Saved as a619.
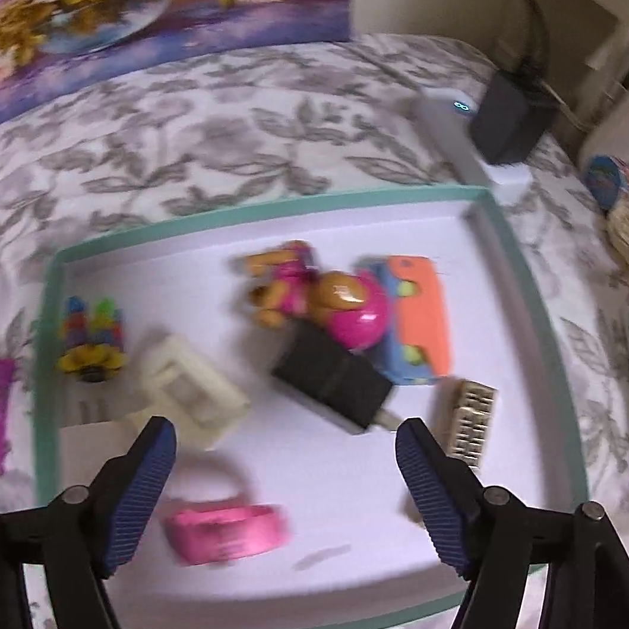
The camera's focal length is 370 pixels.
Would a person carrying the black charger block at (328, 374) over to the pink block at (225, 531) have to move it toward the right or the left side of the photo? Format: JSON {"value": "left"}
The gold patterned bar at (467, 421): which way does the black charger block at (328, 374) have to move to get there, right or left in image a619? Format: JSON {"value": "right"}
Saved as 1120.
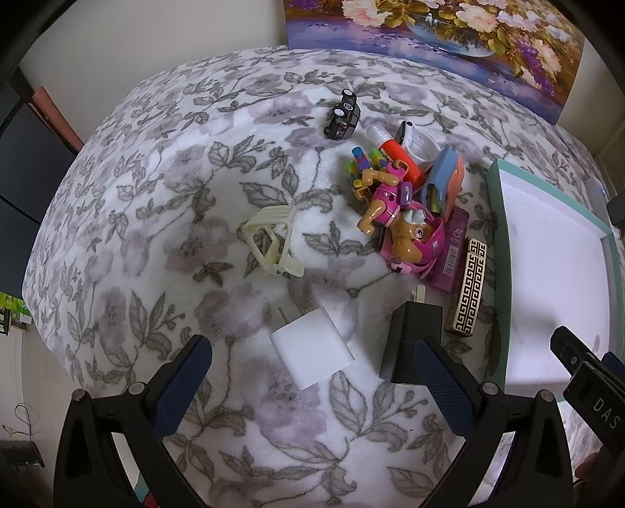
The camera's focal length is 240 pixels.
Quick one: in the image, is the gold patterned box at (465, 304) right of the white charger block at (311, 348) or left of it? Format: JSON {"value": "right"}
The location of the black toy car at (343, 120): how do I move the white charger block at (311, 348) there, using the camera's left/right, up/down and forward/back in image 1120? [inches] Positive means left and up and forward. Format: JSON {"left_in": -1.3, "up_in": 7.6, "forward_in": 2.3}
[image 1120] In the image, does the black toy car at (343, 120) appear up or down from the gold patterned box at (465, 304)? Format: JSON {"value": "up"}
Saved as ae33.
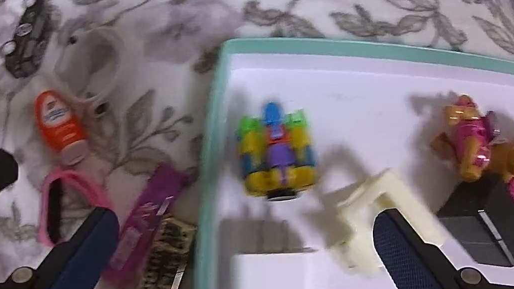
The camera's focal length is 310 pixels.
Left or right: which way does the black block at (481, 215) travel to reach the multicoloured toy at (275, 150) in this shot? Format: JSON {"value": "left"}
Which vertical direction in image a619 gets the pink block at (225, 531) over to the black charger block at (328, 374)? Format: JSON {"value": "up"}
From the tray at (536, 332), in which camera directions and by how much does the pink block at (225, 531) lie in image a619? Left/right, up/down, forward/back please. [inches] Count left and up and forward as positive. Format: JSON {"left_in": 7.0, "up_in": -3.6, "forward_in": -1.1}
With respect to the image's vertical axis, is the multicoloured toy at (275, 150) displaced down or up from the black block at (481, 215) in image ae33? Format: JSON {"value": "up"}
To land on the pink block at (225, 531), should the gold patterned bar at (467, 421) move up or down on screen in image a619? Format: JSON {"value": "down"}
